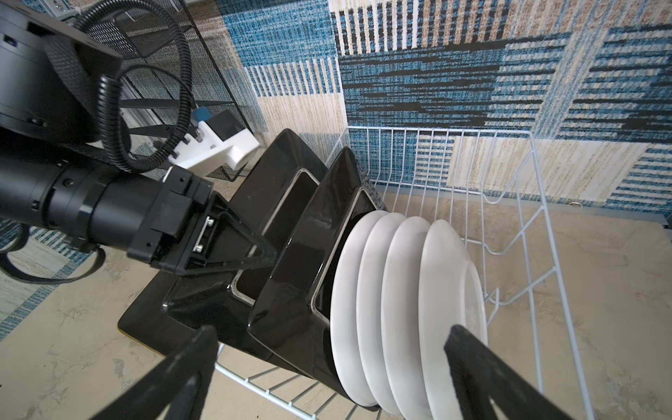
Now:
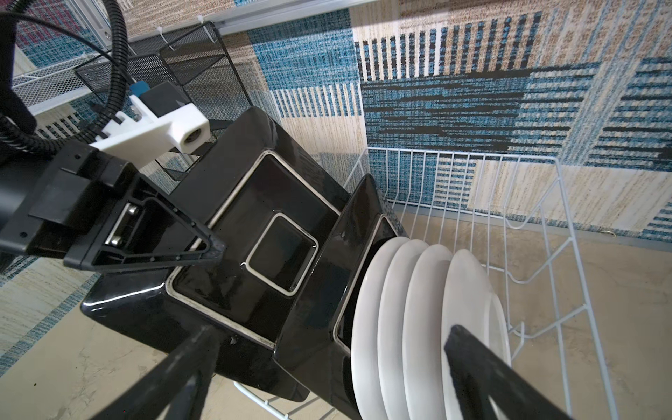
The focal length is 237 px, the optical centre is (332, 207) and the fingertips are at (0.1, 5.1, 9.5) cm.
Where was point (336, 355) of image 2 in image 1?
[316, 327]
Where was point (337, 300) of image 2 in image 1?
[315, 272]
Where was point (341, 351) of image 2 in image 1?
[320, 322]
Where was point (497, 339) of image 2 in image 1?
[473, 307]
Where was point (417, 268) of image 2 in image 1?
[395, 238]
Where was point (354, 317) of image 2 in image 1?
[332, 288]
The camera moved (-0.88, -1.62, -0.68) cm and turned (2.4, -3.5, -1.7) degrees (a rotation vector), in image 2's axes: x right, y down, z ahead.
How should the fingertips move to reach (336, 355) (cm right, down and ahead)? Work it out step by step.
Match in image 1: (316, 327)
Lens distortion: small, but non-square pixels can throw off triangulation
Estimated depth ≈ 21.2 cm
Right of the camera ≈ 0.4 cm
Down from the camera ≈ 12.3 cm
Offset = (right, down, depth) - fingertips = (0.4, 12.3, 21.2) - (0.1, 5.1, 9.5) = (0.3, 7.2, 11.7) cm
Between the fingers? no
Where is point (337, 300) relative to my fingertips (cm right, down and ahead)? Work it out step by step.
Match in image 1: (315, 272)
Lens distortion: small, but non-square pixels can throw off triangulation
Estimated depth ≈ 22.0 cm
Right of the camera ≈ 0.5 cm
Down from the camera ≈ 8.0 cm
Offset = (right, down, depth) - fingertips = (0.5, 8.0, 22.0) - (0.1, 5.1, 9.5) = (0.4, 2.9, 12.5) cm
Between the fingers? no
